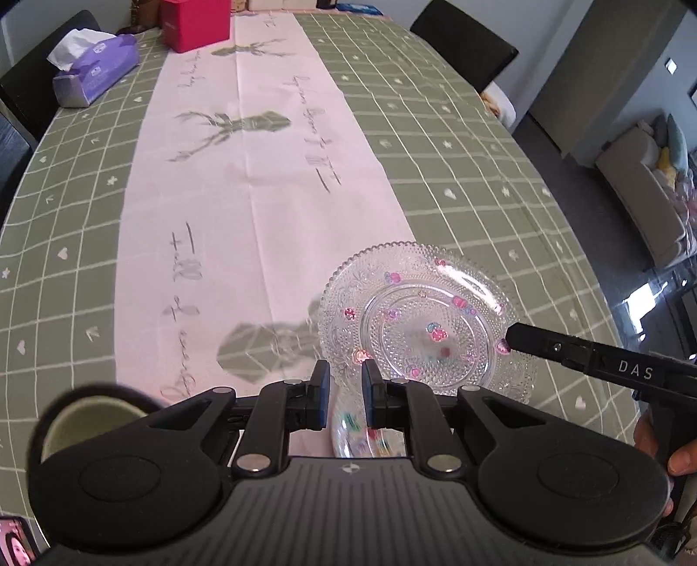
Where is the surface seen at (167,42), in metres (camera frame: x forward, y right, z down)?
(0.455, -0.388, -0.529)

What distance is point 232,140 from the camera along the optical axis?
13.58 inches

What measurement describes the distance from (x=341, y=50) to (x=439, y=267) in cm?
56.0

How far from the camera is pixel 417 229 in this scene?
33.7cm

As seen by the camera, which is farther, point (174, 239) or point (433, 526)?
point (174, 239)

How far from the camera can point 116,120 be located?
0.34m

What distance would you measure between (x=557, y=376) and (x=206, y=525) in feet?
1.17

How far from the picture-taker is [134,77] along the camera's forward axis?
393 mm

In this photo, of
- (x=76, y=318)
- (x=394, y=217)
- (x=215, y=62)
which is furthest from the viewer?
(x=215, y=62)

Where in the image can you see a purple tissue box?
(98,70)

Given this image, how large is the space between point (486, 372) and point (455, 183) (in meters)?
0.27

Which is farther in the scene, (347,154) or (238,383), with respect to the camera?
(347,154)

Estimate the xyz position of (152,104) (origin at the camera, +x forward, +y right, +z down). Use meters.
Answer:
(0.362, -0.297, -0.280)

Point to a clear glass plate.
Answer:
[427, 317]

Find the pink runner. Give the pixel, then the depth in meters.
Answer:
(244, 196), 0.310 meters

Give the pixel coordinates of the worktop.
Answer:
(458, 152)

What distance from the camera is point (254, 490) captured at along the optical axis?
0.167ft

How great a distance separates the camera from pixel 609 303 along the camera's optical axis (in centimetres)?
139.5

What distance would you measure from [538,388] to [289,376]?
0.24 m

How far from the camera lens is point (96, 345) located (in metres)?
0.21

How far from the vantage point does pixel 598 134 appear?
5.501 feet
